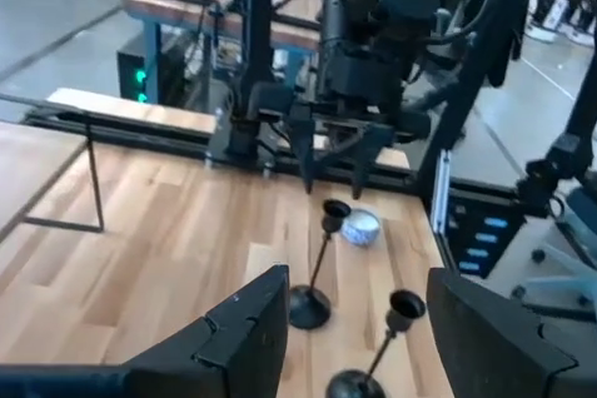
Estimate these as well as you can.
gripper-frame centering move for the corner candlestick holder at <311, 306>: Left by 0.03 meters and down by 0.23 meters.
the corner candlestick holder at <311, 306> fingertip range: 0.43 meters.
